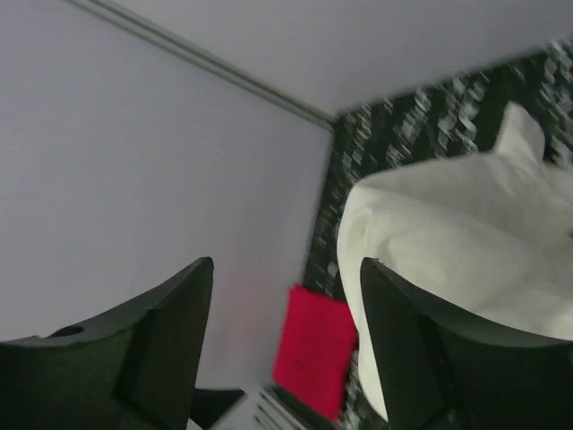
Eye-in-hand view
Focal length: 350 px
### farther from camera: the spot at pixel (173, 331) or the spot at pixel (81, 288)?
The spot at pixel (81, 288) sits farther back.

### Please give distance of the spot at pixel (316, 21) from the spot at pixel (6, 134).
~565 mm

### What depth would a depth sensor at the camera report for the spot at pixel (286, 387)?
I'd estimate 798 mm.

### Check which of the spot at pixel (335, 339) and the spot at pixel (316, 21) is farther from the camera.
The spot at pixel (335, 339) is further away.

